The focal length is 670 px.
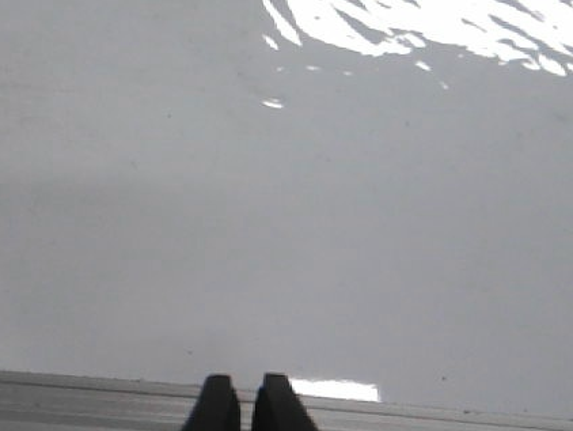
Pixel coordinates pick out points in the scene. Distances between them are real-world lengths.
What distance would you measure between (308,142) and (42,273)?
0.256ft

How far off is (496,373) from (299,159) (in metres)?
0.074

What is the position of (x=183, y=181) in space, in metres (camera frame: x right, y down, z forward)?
(-0.027, -0.009, 0.177)

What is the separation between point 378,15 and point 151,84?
6.5 cm

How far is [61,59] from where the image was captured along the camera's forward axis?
7.11 inches

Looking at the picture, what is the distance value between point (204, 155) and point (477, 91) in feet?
0.248

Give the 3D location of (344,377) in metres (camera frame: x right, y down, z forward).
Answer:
(0.015, 0.041, 0.171)

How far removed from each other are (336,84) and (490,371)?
3.34 inches

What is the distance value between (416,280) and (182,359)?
64 millimetres

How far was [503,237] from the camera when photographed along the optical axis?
17.9 cm

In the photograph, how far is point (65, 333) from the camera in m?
0.168

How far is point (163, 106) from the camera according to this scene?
18.0cm

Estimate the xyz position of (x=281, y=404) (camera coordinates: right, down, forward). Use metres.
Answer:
(-0.001, 0.028, 0.099)

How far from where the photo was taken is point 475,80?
186 millimetres

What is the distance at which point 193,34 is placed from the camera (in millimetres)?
184

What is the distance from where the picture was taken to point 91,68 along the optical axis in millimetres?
181

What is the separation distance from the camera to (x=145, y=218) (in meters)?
0.175

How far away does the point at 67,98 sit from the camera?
17.9 cm
